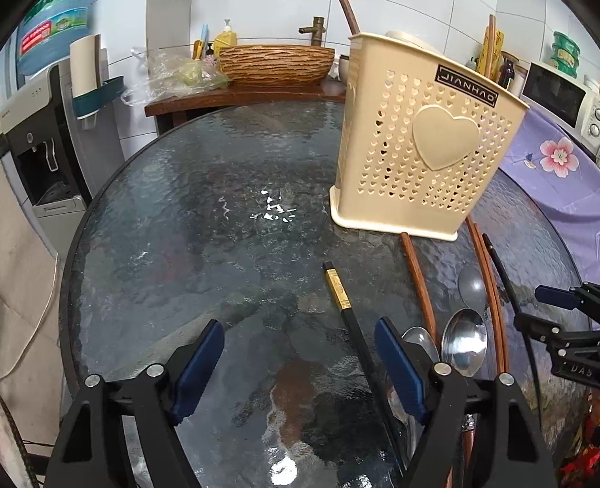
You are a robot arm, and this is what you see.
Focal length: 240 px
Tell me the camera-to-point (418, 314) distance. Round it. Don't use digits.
Sixteen centimetres.
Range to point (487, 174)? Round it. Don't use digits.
Fifteen centimetres.
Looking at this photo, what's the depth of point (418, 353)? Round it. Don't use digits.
Eight centimetres.
